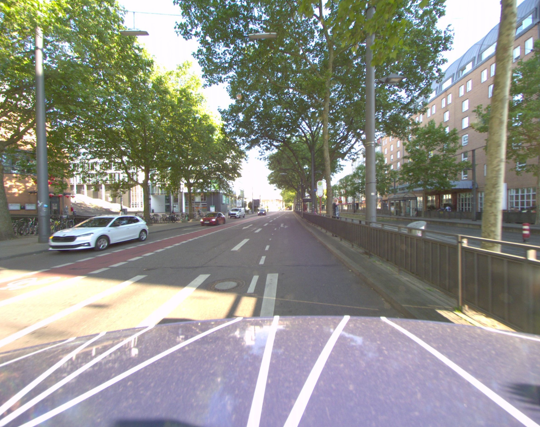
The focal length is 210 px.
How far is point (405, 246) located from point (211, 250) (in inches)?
286

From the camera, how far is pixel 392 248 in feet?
13.6

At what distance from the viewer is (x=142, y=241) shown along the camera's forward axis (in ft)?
37.3

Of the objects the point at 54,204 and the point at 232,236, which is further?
the point at 54,204

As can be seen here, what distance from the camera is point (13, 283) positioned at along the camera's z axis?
18.2 ft

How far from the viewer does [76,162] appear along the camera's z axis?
21206mm

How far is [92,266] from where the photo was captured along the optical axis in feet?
22.8

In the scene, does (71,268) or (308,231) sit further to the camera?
(308,231)

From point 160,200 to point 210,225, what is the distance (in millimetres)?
57733

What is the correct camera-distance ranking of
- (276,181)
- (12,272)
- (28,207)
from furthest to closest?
(276,181) → (28,207) → (12,272)

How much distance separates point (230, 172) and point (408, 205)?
2654 centimetres

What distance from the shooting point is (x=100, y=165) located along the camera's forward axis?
2399 centimetres

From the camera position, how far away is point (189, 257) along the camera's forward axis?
7.75 meters

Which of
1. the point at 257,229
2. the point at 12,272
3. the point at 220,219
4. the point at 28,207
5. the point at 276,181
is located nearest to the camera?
the point at 12,272

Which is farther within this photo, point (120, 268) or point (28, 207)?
point (28, 207)

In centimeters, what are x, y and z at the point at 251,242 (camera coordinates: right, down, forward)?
(-87, 146, 1050)

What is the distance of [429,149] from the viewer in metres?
24.8

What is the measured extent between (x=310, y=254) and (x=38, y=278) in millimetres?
7792

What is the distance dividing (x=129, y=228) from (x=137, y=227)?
2.01 feet

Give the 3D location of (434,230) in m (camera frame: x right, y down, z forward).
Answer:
(11.37, 1.21, 13.92)

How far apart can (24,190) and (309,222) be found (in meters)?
39.1

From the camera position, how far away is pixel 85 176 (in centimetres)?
2305

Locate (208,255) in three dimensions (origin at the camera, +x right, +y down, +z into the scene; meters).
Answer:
(-2.31, 1.57, 7.98)
